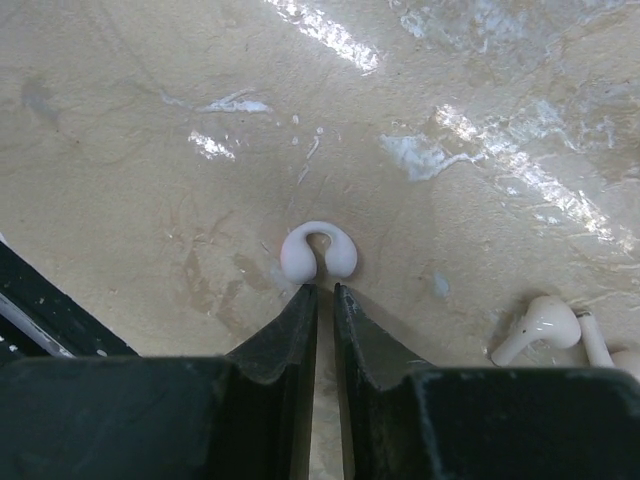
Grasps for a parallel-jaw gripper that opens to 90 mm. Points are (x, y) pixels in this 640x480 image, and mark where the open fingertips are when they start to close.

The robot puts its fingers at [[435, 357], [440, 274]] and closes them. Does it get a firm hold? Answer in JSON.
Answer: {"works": false, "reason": "misses"}

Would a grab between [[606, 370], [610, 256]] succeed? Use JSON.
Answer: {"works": false, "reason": "slips"}

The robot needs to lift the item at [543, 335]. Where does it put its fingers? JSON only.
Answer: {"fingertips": [[539, 263], [548, 373]]}

